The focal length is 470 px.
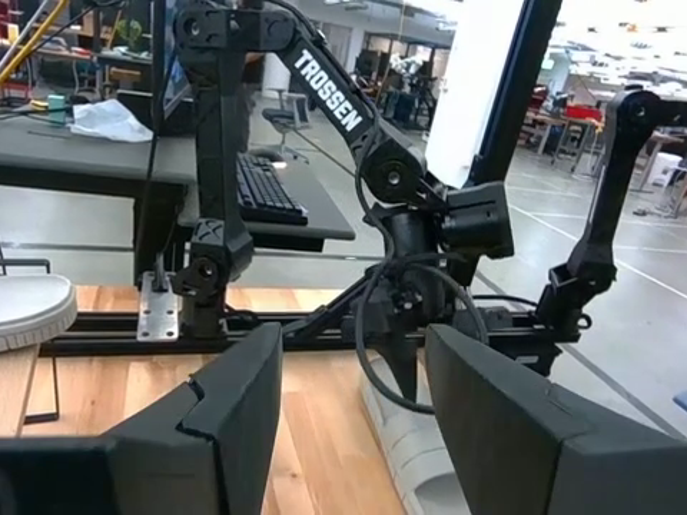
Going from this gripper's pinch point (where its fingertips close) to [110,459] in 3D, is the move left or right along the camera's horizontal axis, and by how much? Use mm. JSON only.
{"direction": "left", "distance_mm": 20}

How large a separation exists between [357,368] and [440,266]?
232 millimetres

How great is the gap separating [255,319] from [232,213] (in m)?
0.19

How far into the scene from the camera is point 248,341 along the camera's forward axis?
0.09 metres

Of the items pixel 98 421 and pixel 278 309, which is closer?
pixel 98 421

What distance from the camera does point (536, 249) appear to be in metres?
3.85

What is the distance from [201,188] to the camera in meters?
0.51

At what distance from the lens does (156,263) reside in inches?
28.85

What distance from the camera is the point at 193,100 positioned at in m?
0.48

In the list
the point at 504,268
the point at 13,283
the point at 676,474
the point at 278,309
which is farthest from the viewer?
the point at 504,268

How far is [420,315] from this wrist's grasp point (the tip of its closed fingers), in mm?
367

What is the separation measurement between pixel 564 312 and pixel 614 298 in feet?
9.79

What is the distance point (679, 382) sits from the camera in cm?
249.9

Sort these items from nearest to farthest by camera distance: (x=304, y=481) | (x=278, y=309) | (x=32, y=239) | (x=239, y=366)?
(x=239, y=366) < (x=304, y=481) < (x=278, y=309) < (x=32, y=239)

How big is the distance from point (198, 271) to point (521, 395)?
503 millimetres

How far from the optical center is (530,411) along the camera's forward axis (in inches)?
2.62

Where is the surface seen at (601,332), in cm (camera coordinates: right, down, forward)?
(154.4, 45.1, 286.5)

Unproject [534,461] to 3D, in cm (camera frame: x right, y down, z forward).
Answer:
(2.6, 2.8, 6.5)

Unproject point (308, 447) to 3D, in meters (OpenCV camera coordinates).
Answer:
(-0.039, 0.206, 0.499)

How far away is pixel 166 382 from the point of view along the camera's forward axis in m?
0.54

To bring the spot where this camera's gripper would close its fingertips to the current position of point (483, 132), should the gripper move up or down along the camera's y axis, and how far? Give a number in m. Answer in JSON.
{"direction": "up", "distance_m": 0.185}

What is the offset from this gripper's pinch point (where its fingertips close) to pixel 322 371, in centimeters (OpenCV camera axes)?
(-3.2, 13.3, 51.5)

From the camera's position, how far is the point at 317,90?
463 millimetres

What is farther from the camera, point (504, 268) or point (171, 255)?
point (504, 268)

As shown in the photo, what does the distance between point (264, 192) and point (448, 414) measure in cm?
94.5

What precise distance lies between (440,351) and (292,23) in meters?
0.44

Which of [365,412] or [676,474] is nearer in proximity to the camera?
[676,474]
